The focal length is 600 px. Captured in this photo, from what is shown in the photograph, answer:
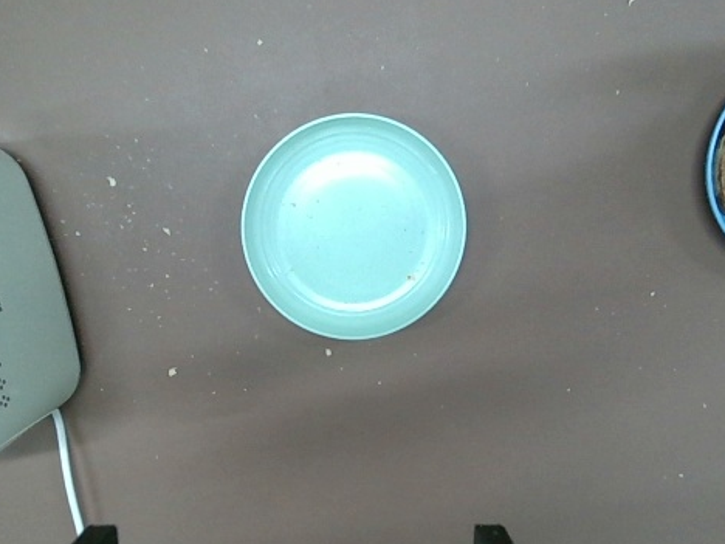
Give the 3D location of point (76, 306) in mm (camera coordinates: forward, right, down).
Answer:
(553, -270, 32)

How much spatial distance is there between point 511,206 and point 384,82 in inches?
6.31

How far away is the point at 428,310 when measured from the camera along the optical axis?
0.55 meters

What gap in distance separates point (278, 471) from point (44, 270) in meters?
0.29

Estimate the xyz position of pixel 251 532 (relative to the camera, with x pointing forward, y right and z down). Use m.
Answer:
(0.592, -0.113, 0.266)

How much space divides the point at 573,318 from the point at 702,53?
0.26 m

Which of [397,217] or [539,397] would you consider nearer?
[397,217]

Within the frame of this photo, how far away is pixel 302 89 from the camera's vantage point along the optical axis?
540 millimetres

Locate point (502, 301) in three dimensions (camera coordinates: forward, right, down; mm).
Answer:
(573, 132, 28)

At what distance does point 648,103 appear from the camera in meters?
0.56

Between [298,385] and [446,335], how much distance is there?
15.1cm

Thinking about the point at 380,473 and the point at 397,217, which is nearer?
the point at 397,217

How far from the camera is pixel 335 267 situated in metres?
0.56

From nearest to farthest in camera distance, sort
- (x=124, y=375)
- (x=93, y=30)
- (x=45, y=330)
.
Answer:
(x=45, y=330), (x=93, y=30), (x=124, y=375)

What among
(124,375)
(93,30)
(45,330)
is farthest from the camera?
(124,375)

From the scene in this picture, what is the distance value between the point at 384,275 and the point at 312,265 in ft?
0.22

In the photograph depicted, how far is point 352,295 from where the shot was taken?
0.56 meters

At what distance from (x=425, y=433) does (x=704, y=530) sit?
0.31m

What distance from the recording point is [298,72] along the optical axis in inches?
21.16

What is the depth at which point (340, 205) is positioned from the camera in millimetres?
549

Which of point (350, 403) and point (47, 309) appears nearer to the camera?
point (47, 309)

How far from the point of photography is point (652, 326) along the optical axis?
58.4cm

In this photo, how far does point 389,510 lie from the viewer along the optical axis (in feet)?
1.95
